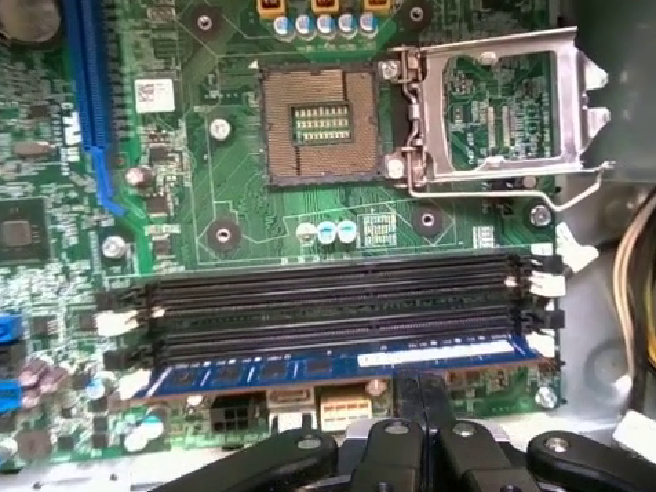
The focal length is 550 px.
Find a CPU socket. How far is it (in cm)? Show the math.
Location: (317, 121)
Endpoints: (318, 69), (323, 182)
Size in pixels = √((323 − 318)² + (182 − 69)²) = 113 px
True size ≈ 4.0 cm
Distance = focal length × true size ÷ size in pixels = 550 × 4.0 ÷ 113 = 19.5 cm
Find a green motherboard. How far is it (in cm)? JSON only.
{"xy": [234, 193], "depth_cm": 19.8}
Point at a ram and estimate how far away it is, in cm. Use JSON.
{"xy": [284, 368], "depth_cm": 18.9}
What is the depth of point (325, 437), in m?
0.108
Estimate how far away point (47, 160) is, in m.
0.191
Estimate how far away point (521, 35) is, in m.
0.182
